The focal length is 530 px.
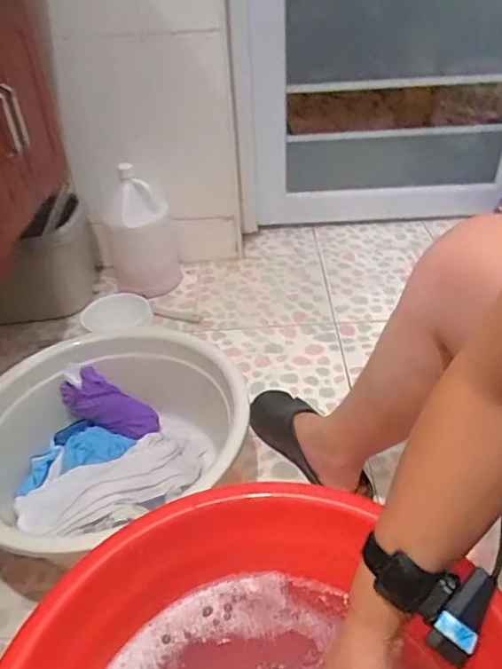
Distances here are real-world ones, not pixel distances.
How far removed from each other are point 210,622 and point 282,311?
2.148 ft

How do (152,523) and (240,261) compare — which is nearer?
(152,523)

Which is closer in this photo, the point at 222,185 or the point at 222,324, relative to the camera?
the point at 222,324

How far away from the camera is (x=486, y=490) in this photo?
36.5cm

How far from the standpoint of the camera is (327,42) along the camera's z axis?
4.065 ft

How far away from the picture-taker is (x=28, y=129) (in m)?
0.886

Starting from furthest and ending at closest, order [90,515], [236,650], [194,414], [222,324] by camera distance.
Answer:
[222,324]
[194,414]
[90,515]
[236,650]

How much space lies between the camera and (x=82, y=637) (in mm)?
521

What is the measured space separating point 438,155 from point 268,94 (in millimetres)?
437

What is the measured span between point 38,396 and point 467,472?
2.110 ft

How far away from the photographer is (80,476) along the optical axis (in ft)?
2.428

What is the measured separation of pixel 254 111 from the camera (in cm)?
117.9

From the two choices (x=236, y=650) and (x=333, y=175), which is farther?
(x=333, y=175)

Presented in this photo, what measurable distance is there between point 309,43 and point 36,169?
2.207 ft

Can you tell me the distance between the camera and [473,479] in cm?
36.4

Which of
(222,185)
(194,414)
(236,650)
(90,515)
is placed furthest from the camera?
(222,185)

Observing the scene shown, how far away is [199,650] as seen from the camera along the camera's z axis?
1.800ft

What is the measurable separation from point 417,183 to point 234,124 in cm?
47.3

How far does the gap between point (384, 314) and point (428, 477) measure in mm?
719

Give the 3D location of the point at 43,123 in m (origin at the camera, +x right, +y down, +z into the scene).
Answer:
(-0.358, -0.362, 0.906)

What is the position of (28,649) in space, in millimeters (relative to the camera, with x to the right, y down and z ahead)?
(-206, 291, 487)

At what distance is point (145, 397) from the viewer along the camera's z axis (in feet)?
2.759

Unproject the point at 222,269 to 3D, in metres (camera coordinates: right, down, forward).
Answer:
(-0.067, -0.151, 1.216)
